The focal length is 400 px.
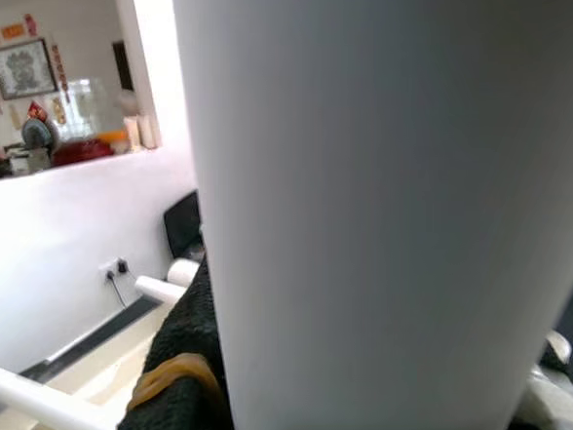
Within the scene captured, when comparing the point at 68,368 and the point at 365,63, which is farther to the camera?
the point at 68,368

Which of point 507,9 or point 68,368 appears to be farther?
point 68,368

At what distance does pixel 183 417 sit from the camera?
6.3 centimetres

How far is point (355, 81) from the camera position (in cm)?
4.1

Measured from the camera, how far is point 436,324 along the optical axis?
5.2 centimetres

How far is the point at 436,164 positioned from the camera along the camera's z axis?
4.3 centimetres

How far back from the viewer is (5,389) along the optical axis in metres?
0.40

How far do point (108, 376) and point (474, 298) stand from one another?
1.673 ft

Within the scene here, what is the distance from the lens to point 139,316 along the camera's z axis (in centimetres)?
55.5

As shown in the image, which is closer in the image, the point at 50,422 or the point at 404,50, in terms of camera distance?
the point at 404,50

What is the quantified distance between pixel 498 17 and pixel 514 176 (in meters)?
0.02

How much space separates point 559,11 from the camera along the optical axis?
0.04 metres

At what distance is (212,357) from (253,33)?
0.171 ft

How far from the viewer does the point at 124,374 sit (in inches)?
18.44

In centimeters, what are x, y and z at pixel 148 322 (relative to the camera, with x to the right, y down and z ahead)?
(-19.0, 14.7, 54.5)

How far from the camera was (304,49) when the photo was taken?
4.1cm

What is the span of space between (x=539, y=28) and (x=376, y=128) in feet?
0.06

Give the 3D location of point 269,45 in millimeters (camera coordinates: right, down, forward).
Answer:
(-2, -19, 43)

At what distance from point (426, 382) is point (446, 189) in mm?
29

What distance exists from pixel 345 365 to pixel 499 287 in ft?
0.08

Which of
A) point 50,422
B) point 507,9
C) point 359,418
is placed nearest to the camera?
point 507,9

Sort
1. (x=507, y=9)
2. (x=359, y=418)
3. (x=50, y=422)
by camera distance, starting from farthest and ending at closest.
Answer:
(x=50, y=422)
(x=359, y=418)
(x=507, y=9)

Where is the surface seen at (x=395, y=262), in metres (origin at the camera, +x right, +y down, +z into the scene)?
(0.013, 0.006, 0.048)
